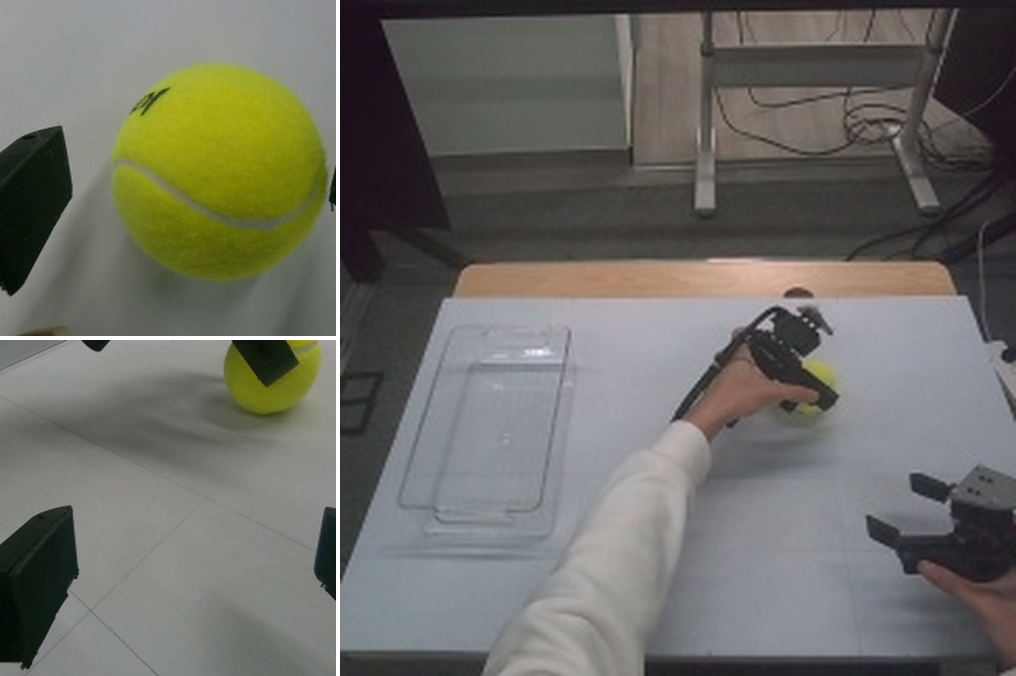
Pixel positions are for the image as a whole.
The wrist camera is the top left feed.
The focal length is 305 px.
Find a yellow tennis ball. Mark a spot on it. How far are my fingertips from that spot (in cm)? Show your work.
Where the fingertips would meet: pixel (195, 154), depth ≈ 10.8 cm
Yellow tennis ball: pixel (220, 171), depth ≈ 6.8 cm
Ahead = object depth - fingertip depth = 6.8 - 10.8 = -4.0 cm
Right of the fingertips ≈ 0.4 cm
Down from the fingertips ≈ 0.5 cm
Distance = √(ahead² + right² + down²) = √((-4.0)² + 0.4² + 0.5²) = 4.1 cm
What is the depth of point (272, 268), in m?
0.129
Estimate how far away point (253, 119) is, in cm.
7.2
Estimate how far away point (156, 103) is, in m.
0.081
